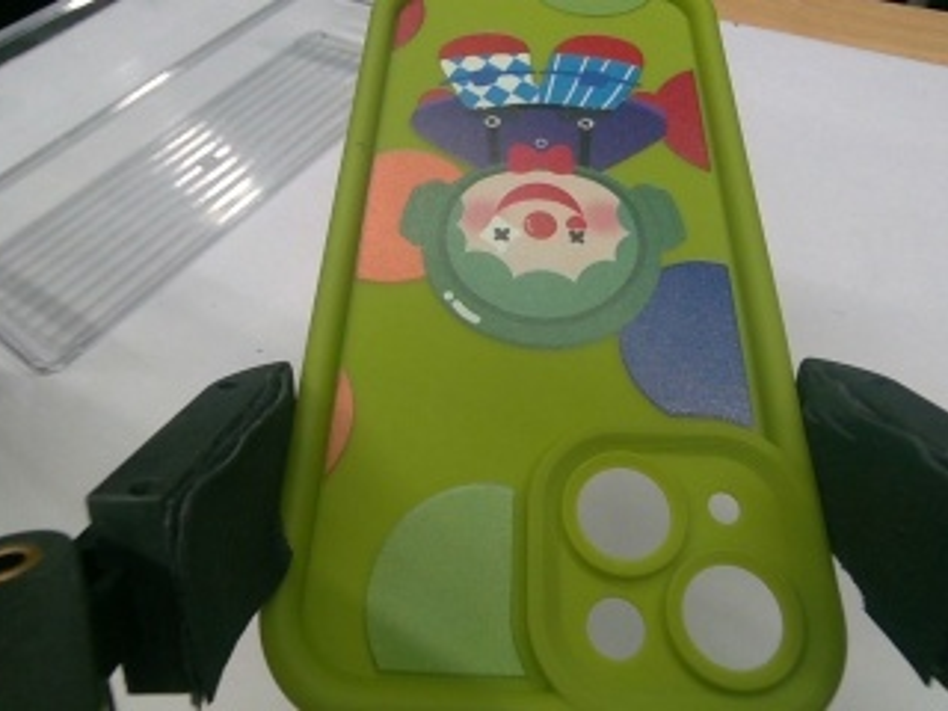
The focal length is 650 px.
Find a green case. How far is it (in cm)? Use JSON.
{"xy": [552, 511], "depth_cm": 8.0}
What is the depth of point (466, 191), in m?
0.102
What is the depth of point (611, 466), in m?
0.082
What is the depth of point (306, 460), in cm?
8.4
